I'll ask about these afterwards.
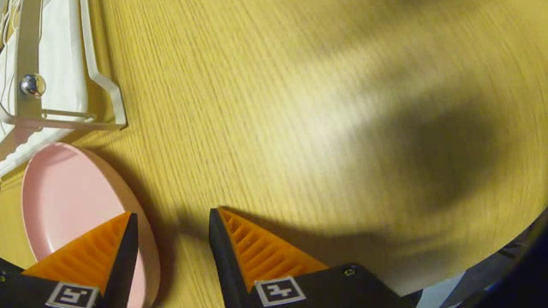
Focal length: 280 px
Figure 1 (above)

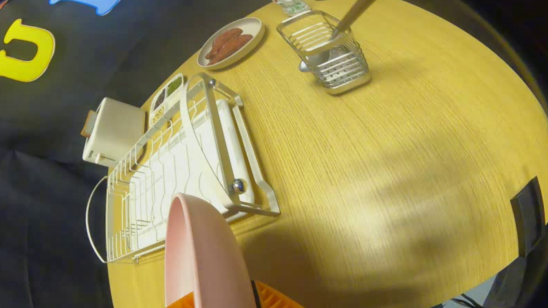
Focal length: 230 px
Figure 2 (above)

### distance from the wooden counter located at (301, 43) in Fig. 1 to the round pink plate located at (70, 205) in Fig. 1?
Just about 23.0cm.

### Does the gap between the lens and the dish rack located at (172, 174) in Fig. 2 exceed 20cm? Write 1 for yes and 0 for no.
1

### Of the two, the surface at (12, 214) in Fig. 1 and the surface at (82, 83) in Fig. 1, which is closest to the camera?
the surface at (82, 83) in Fig. 1

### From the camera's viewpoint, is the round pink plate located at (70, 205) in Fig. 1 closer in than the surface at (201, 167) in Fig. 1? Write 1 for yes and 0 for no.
0

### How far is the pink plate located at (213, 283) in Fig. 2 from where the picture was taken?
7.6cm.

